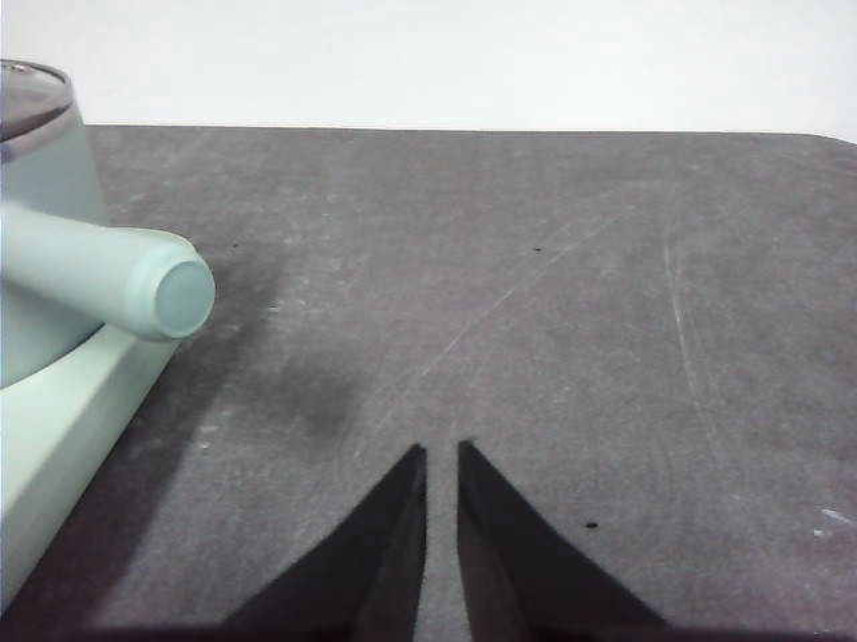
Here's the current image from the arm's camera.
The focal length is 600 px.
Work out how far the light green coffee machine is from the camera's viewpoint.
around 191mm

